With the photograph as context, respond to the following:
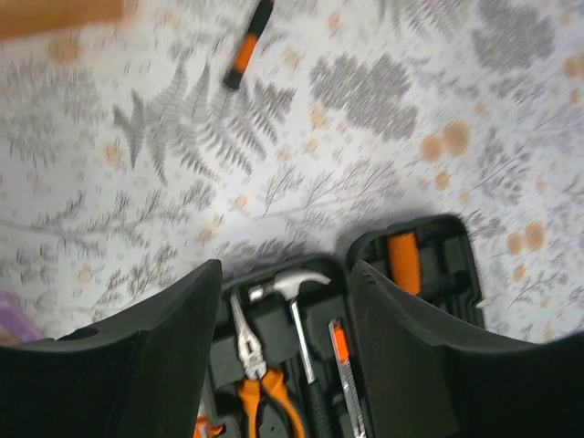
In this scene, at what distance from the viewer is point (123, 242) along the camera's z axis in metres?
0.28

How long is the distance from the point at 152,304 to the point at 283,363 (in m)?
0.24

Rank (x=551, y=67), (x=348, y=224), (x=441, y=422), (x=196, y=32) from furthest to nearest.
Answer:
(x=551, y=67), (x=348, y=224), (x=196, y=32), (x=441, y=422)

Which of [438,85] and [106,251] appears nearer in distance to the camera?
[106,251]

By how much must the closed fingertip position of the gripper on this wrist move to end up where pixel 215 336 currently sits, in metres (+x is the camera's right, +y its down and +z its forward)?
(-0.059, 0.071, 0.133)

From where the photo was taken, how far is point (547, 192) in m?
0.47

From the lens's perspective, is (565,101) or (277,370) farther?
(565,101)

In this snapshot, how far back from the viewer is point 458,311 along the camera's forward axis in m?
0.38

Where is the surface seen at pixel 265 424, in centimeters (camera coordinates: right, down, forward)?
(-2.5, 17.2, 30.2)

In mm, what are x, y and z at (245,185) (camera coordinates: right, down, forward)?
(-43, -34, 313)

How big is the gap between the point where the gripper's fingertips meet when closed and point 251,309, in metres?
0.16

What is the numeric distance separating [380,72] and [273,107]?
12.8 centimetres

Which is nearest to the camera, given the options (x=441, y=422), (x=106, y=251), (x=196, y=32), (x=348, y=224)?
(x=441, y=422)

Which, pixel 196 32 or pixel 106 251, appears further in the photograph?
pixel 196 32

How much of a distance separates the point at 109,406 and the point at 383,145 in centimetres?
35.1

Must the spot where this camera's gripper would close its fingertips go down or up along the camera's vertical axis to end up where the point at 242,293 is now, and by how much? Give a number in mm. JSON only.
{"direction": "down", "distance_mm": 39}

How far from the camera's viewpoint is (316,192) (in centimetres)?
34.0

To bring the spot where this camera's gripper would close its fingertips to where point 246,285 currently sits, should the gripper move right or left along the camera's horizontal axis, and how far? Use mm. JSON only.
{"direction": "left", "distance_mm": 35}

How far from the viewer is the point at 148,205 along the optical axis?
28.3cm

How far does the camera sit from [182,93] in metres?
0.29

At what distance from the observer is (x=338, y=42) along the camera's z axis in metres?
0.35

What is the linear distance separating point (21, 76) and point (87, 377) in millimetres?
286

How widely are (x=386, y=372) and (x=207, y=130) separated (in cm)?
25.5

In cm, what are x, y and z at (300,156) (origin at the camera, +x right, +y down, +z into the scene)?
(0.6, -6.3, 33.3)

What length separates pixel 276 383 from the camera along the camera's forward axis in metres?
0.29

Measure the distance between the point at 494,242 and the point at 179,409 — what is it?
17.26 inches

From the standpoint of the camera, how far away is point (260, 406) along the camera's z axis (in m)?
0.30
